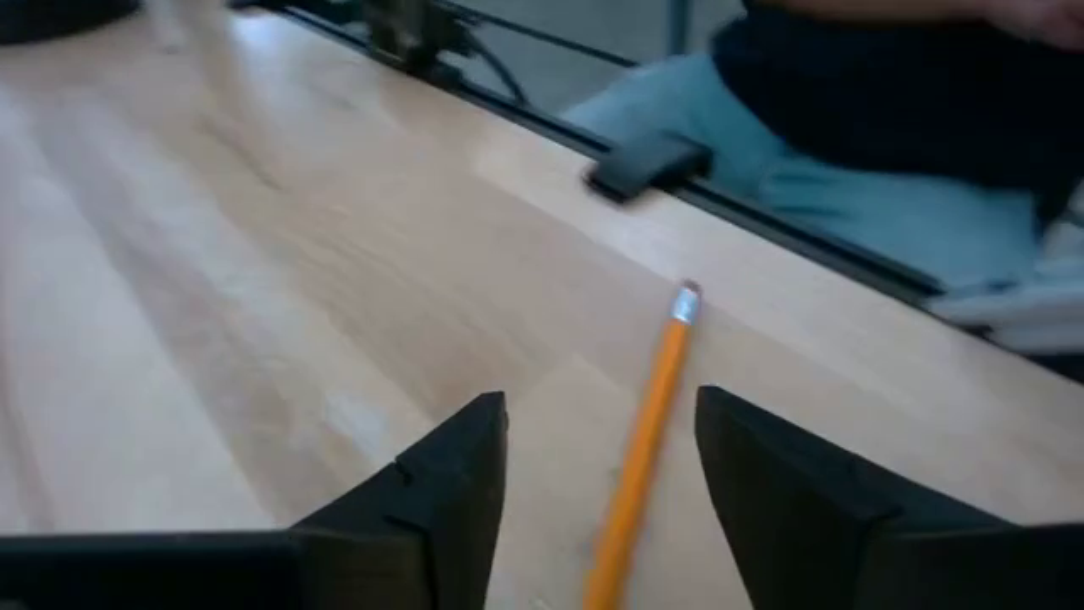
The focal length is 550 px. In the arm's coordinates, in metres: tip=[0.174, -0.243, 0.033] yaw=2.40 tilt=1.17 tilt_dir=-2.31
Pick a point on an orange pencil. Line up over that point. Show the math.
Orange pencil: at (630, 497)
Where the gripper would land: (589, 507)
Offset right in the picture ≈ 0.011 m
Offset up in the picture ≈ 0.002 m
Picture right, in the arm's axes = (cos(yaw), sin(yaw)) = (cos(2.40), sin(2.40)) = (-0.737, 0.675)
Picture up, in the arm's axes = (-sin(yaw), cos(yaw)) = (-0.675, -0.737)
Move = offset right * picture right + offset up * picture up = 0.011 * (-0.737, 0.675) + 0.002 * (-0.675, -0.737) = (-0.009, 0.006) m
Goal = tip + move = (0.174, -0.243) + (-0.009, 0.006) = (0.165, -0.237) m
Distance to move = sqrt((-0.009)^2 + 0.006^2) = 0.011 m
Already lined up (within 0.02 m)? 0.011 < 0.02, so yes
